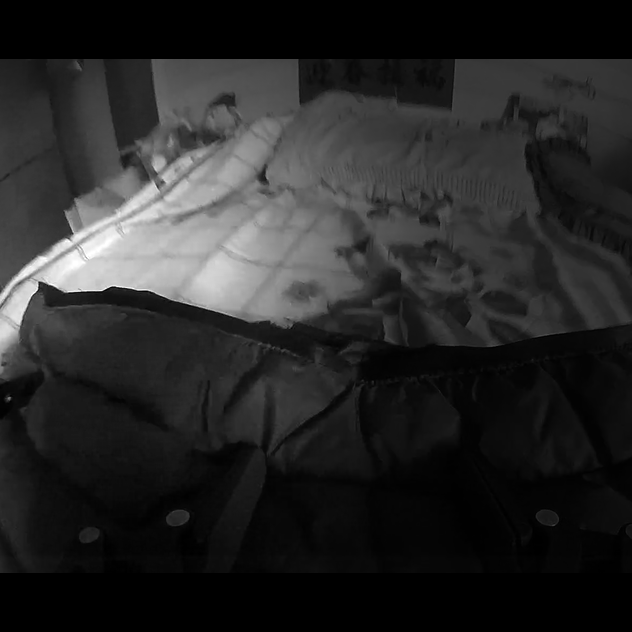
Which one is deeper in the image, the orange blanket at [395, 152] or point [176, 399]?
The orange blanket at [395, 152]
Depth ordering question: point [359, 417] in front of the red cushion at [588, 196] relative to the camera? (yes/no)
Yes
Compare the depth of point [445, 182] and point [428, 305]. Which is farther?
Point [445, 182]
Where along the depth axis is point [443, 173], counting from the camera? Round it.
64cm
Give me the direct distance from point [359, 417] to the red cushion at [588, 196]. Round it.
76cm
